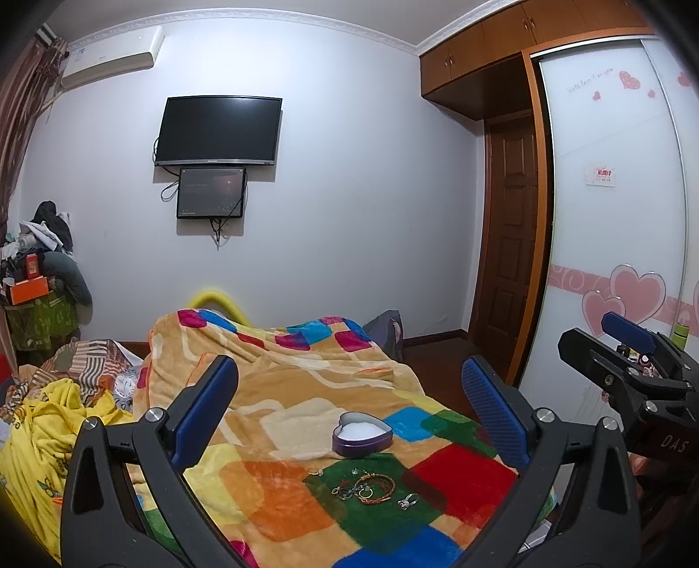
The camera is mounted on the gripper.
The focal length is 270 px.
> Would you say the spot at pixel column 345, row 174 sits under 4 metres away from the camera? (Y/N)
Y
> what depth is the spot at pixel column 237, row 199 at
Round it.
The spot at pixel column 237, row 199 sits about 1.4 metres away.
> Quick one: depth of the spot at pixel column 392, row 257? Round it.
1.9 metres.
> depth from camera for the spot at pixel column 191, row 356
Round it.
Estimated at 0.7 metres.
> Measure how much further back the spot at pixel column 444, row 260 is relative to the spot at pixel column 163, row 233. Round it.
Estimated 0.8 metres.
